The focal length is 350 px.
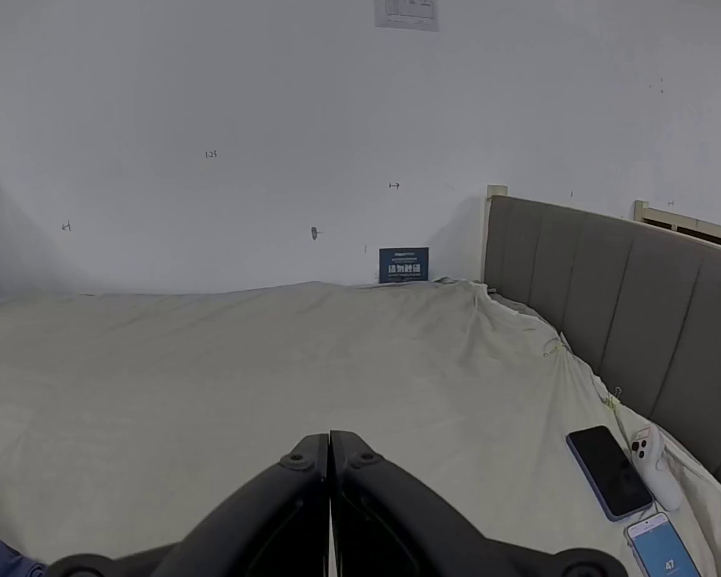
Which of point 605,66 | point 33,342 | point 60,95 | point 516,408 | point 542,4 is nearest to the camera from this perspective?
point 516,408

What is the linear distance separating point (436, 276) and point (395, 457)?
89.7 centimetres

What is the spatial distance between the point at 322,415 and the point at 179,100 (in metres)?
1.089

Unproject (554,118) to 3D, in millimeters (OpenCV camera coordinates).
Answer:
(756, -646, 1138)

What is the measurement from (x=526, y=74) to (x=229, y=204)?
118.0 cm

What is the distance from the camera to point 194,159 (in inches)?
41.32

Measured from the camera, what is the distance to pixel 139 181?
104.2cm

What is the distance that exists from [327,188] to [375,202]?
16.8 cm

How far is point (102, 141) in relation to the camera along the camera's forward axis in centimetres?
97.3

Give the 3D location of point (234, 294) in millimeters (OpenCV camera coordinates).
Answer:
(-406, 21, 1093)

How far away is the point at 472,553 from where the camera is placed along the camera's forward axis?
5.1 centimetres

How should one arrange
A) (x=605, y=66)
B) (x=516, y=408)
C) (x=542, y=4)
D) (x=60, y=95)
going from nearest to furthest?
(x=516, y=408) → (x=60, y=95) → (x=542, y=4) → (x=605, y=66)

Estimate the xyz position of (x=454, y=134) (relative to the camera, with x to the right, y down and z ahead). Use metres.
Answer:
(0.333, -0.530, 1.128)

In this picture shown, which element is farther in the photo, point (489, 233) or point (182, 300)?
point (489, 233)

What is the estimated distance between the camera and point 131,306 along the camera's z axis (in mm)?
973

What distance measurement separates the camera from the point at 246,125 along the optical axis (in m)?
1.040

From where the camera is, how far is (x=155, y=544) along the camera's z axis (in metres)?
0.290

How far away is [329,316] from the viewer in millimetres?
928

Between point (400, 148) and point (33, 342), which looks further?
point (400, 148)

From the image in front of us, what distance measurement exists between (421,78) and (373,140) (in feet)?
0.915

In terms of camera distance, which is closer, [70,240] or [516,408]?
[516,408]

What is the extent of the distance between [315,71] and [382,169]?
15.81 inches

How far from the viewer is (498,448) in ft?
1.502
